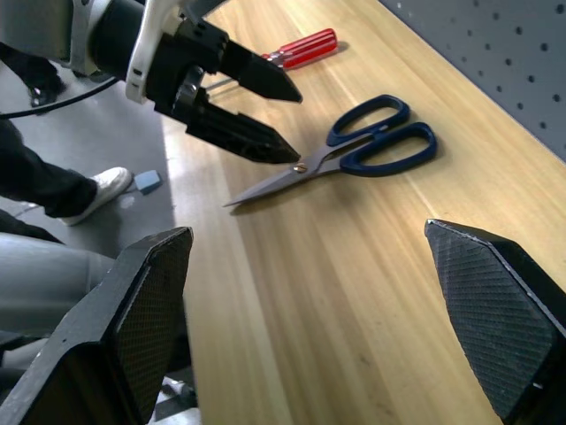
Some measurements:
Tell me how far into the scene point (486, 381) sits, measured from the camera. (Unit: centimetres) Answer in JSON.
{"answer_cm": 7.4}
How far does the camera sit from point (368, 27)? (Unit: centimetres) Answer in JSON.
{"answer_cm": 37.7}
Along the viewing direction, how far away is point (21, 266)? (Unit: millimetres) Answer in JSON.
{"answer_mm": 337}
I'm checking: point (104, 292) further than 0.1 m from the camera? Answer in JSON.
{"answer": false}
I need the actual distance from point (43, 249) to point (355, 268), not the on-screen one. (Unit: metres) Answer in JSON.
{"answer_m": 0.324}
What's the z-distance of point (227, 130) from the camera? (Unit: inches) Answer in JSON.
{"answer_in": 9.3}
